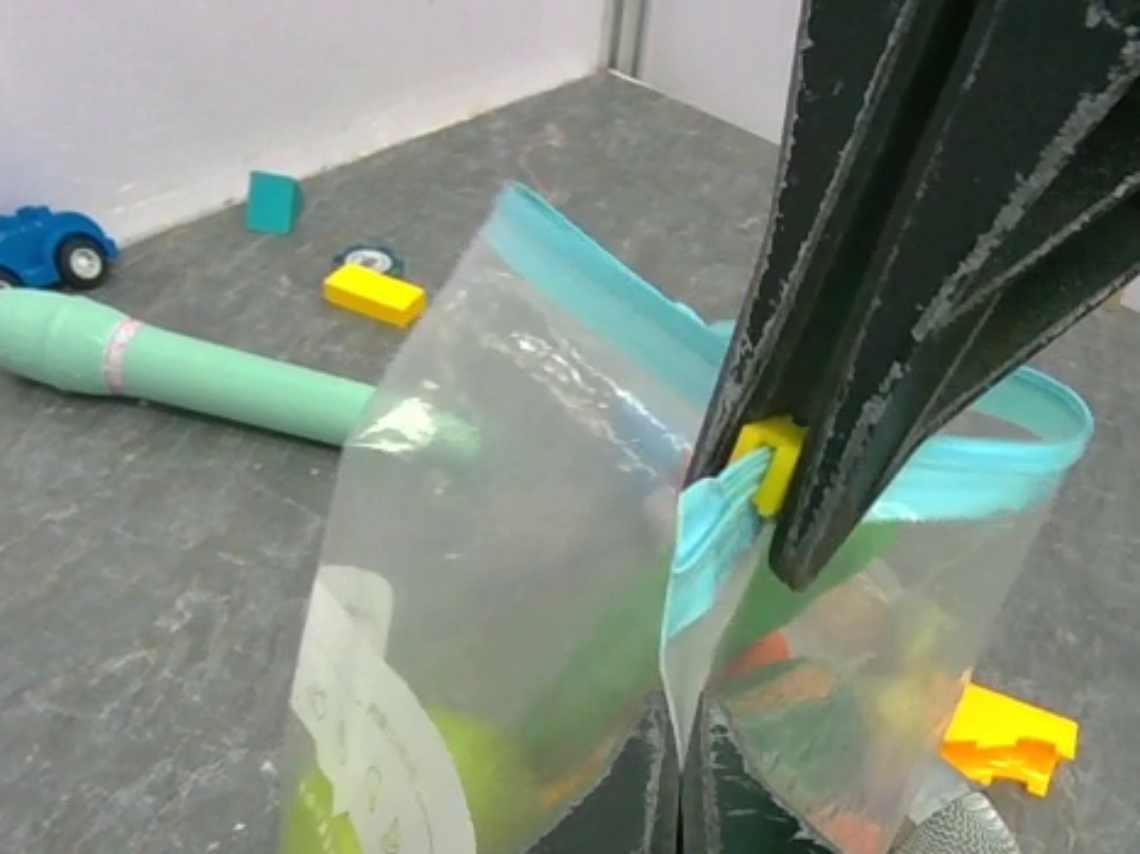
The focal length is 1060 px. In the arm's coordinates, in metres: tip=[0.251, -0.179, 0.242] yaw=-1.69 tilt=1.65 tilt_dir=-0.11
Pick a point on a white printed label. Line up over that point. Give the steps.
White printed label: pixel (404, 784)
Spot straight below the gripper: (684, 717)
Gap right in the image ≈ -0.046 m
Gap up in the image ≈ 0.021 m, after correcting for the viewing angle (in raw pixels, the point is below the landing spot)
Image right, in the arm's axes = (cos(yaw), sin(yaw)) = (cos(-1.69), sin(-1.69)) = (-0.119, -0.993)
Image up, in the arm's axes = (-sin(yaw), cos(yaw)) = (0.993, -0.119)
Move = gap right × image right + gap up × image up = -0.046 × (-0.119, -0.993) + 0.021 × (0.993, -0.119) = (0.026, 0.043) m
Target = tip + move = (0.251, -0.179) + (0.026, 0.043) = (0.277, -0.136) m
Distance to move = √(0.026² + 0.043²) = 0.050 m
Already lined up (within 0.02 m)? 0.050 ≥ 0.02, so no
